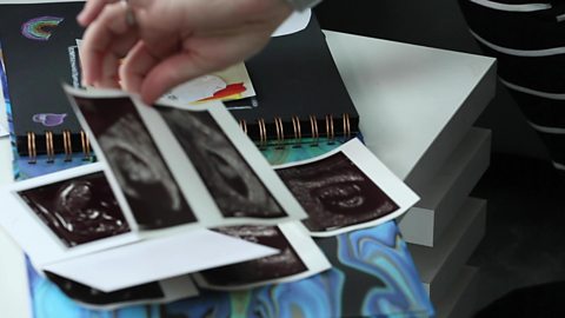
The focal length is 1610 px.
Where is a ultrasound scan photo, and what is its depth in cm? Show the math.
Location: (137, 163)
Edges: (94, 99), (173, 225)
Size in pixels = √((173 − 94)² + (225 − 99)²) = 149 px
True size ≈ 8.5 cm
Distance from the camera = focal length × true size ÷ size in pixels = 1610 × 8.5 ÷ 149 = 91.8 cm
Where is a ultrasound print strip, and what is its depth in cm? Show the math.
Location: (346, 191)
Edges: (283, 180), (417, 198)
Size in pixels = √((417 − 283)² + (198 − 180)²) = 135 px
True size ≈ 8.5 cm
Distance from the camera = focal length × true size ÷ size in pixels = 1610 × 8.5 ÷ 135 = 101.4 cm
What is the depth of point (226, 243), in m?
0.943
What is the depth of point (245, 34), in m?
0.986
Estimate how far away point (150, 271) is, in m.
0.917
